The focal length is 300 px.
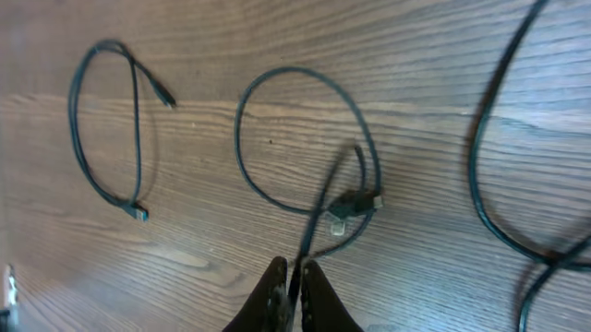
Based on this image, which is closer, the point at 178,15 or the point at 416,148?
the point at 416,148

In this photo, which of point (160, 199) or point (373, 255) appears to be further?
point (160, 199)

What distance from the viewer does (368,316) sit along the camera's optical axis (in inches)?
9.19

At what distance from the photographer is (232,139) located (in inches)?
10.79

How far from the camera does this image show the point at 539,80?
0.17m

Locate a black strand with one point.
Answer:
(319, 204)

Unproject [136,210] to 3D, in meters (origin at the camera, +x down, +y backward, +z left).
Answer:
(0.050, -0.338, 0.182)

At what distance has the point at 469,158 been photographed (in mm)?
190

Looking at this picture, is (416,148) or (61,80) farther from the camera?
(61,80)

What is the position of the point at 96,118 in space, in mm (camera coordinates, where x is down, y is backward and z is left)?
(-59, -364, 246)

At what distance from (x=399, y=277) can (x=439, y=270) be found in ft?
0.09

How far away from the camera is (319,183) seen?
240 mm

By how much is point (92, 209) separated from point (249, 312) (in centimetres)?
41.9

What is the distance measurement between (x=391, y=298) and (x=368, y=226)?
5.6 centimetres

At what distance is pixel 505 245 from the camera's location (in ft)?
0.61

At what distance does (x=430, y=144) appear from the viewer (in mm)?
200

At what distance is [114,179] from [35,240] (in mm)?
248

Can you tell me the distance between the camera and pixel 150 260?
1.141ft
